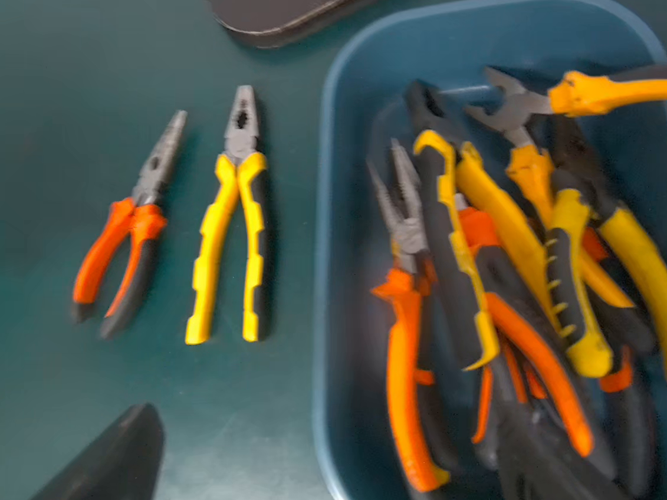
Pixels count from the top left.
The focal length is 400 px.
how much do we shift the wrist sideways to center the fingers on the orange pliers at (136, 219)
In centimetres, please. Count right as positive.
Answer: -13.9
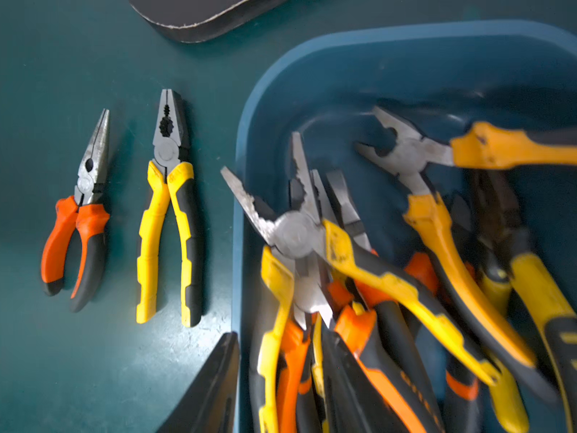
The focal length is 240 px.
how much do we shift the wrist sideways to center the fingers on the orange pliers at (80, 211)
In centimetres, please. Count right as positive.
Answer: -16.7
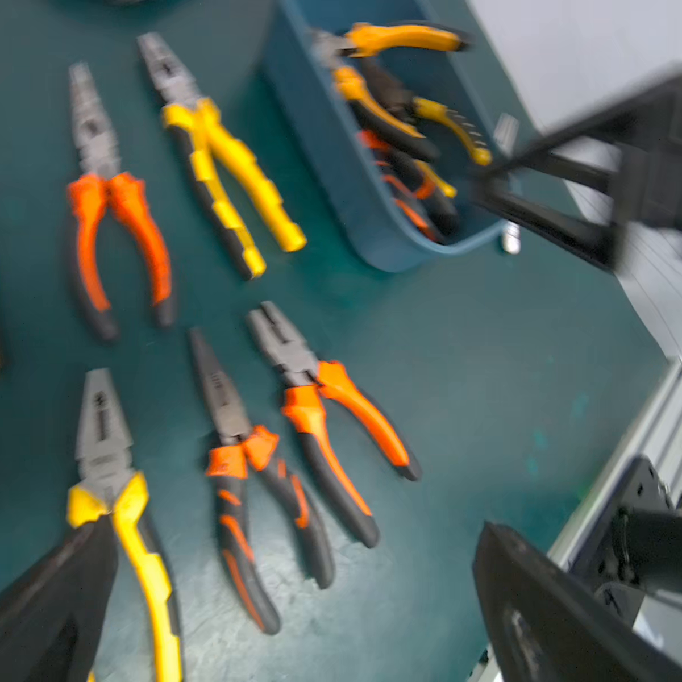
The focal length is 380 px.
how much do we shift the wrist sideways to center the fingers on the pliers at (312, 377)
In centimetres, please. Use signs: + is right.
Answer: 1.1
